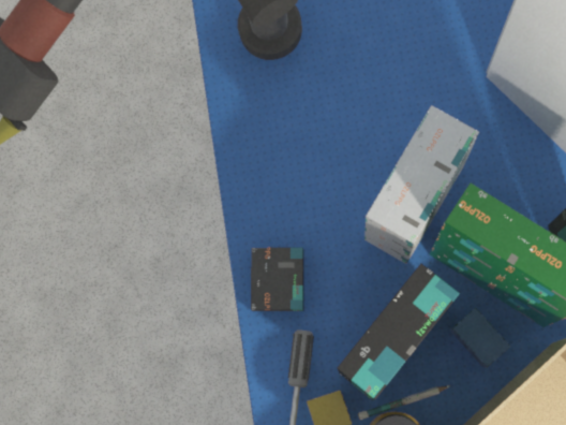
Quick one: depth of the box at (418,184) (meters)?

~1.4 metres

Quick one: depth of the pencil at (401,401) (meters)?

~1.5 metres

Quick one: depth of point (255,302) (meters)?

~1.5 metres

Quick one: depth of point (442,90) (meters)?

~1.6 metres

Quick one: depth of point (414,23) (meters)?

~1.6 metres

Quick one: depth of point (467,211) (meters)?

~1.3 metres

Tell me the distance from the viewpoint to point (172,312). Report lengths in meters.

~2.3 metres

